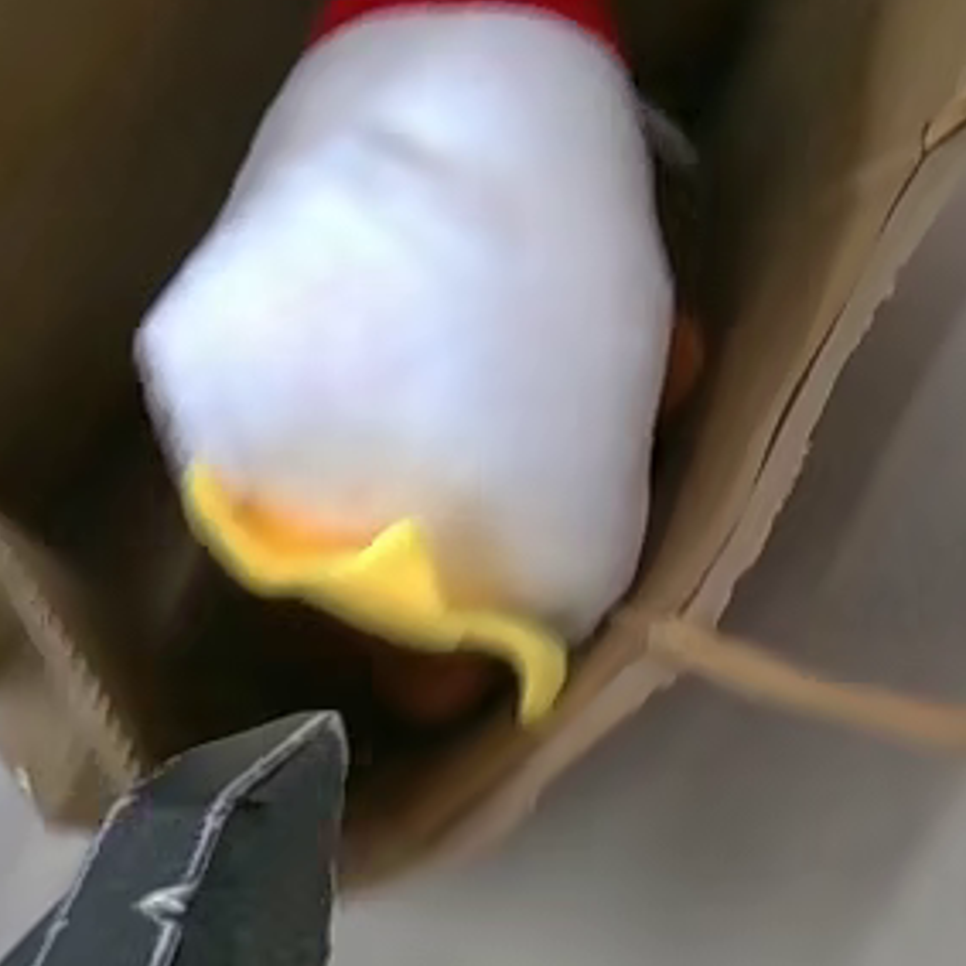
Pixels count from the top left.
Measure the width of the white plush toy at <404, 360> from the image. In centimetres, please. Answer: Just about 6.6 cm.
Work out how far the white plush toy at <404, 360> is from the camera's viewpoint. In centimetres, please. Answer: About 16.3 cm from the camera.
